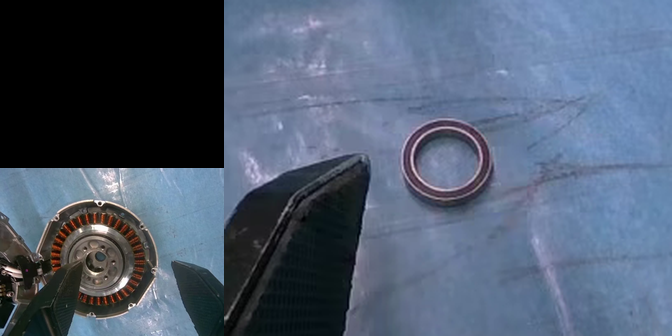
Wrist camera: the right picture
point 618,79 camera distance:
16 centimeters
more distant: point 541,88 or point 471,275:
Point 541,88
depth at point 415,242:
14 centimeters
